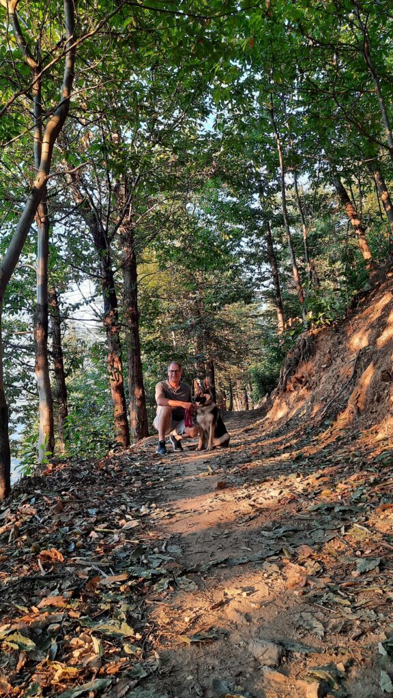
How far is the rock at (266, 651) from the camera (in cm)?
188.0
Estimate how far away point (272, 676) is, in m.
1.743
